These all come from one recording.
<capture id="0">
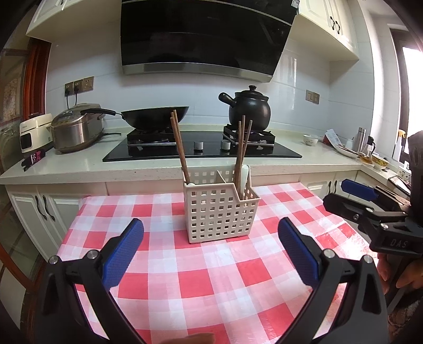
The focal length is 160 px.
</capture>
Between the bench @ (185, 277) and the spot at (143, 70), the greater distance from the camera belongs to the spot at (143, 70).
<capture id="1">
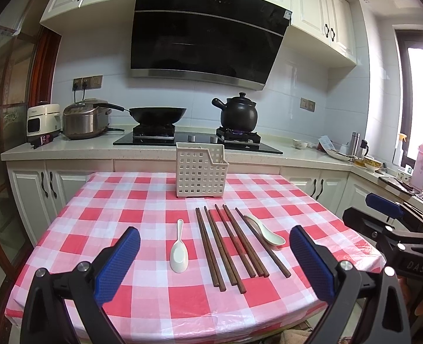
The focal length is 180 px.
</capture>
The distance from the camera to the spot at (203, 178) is 0.508 metres.
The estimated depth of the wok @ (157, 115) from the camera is 0.809 metres.
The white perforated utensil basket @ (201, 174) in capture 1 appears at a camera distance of 0.503 metres.
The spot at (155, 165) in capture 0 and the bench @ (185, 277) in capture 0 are 0.328 metres apart.
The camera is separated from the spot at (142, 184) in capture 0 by 0.470 metres.
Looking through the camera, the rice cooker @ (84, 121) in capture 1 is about 0.746 metres away.
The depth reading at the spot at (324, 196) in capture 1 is 0.967 metres.
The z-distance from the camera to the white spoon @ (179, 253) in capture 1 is 0.284 metres.
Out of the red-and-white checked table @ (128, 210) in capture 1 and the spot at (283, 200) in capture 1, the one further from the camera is the spot at (283, 200) in capture 1.
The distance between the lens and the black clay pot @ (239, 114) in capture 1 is 0.913 metres.
